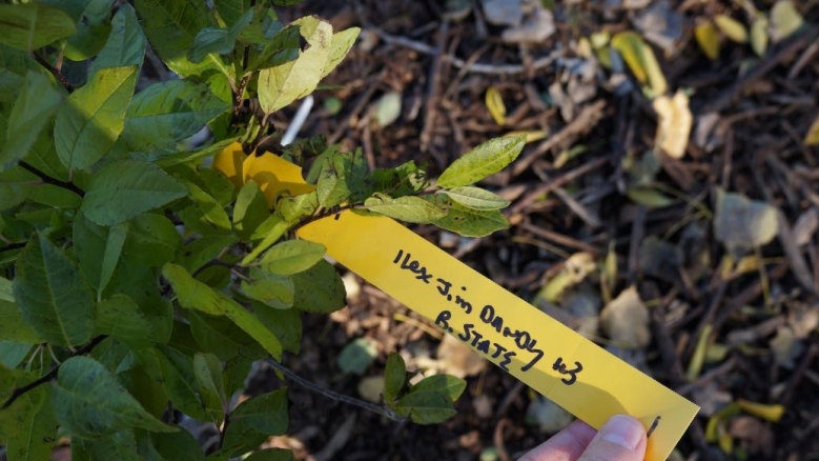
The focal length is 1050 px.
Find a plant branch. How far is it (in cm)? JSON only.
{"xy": [334, 394], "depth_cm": 60.3}
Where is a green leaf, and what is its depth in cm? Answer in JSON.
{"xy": [98, 402], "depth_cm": 42.5}
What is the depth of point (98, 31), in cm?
48.9
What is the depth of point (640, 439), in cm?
59.1
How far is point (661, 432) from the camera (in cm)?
59.4
